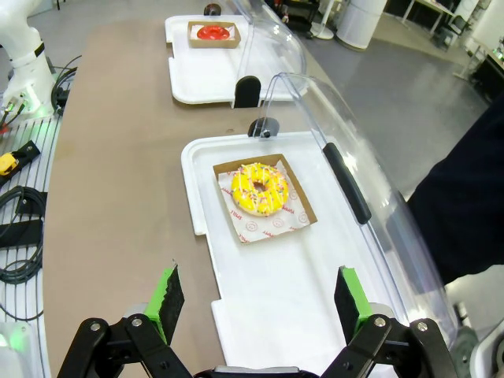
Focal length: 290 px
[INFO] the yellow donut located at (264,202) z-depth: 44.0 centimetres
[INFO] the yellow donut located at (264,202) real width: 9.1 centimetres
